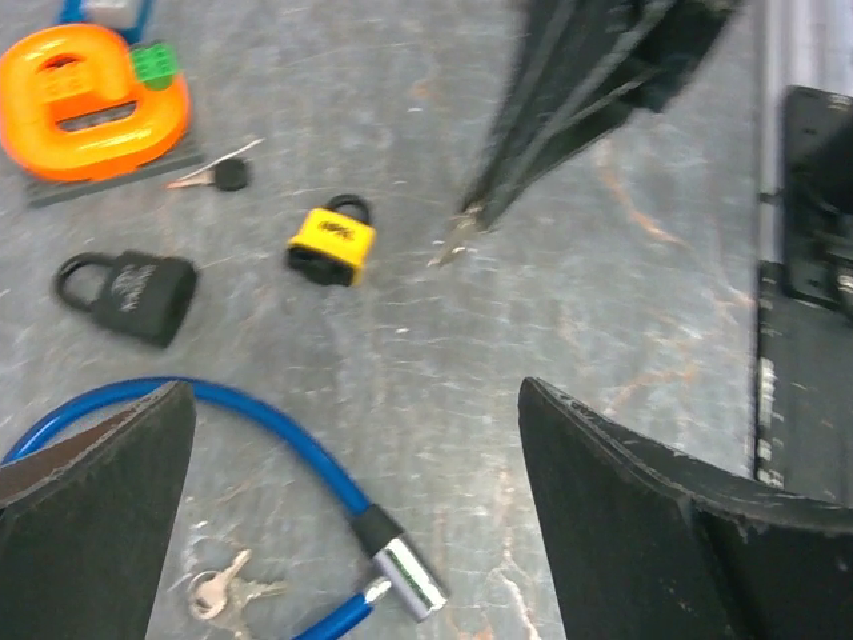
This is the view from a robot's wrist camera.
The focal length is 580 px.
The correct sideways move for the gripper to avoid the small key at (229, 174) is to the right.
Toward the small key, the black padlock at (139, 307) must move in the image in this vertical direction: up.
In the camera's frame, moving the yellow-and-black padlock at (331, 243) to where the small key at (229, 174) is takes 7.6 cm to the left, 5.7 cm up and 5.0 cm forward.
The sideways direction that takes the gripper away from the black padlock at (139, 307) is right.
